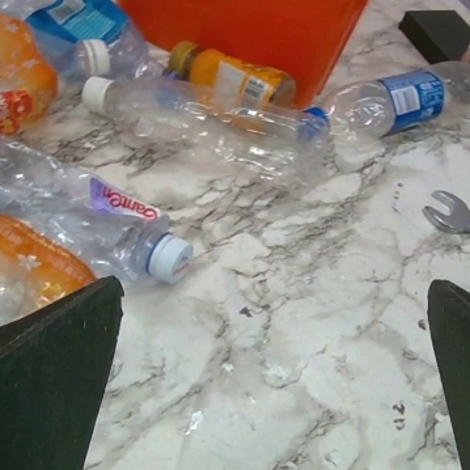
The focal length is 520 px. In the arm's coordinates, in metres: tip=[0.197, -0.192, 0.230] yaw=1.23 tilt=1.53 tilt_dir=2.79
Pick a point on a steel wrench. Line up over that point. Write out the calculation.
Steel wrench: pixel (454, 220)
Going straight down, the gripper lands at: (179, 465)
Error right in the picture ≈ 0.239 m
Error up in the picture ≈ 0.241 m
Picture right, in the arm's axes = (cos(yaw), sin(yaw)) = (cos(1.23), sin(1.23)) = (0.334, 0.942)
Picture up, in the arm's axes = (-sin(yaw), cos(yaw)) = (-0.942, 0.334)
Move = error right × picture right + error up × picture up = 0.239 × (0.334, 0.942) + 0.241 × (-0.942, 0.334) = (-0.147, 0.306) m
Goal = tip + move = (0.197, -0.192) + (-0.147, 0.306) = (0.050, 0.114) m
Distance to move = √((-0.147)² + 0.306²) = 0.339 m
Lined up before the move (within 0.02 m)? 0.339 ≥ 0.02, so no
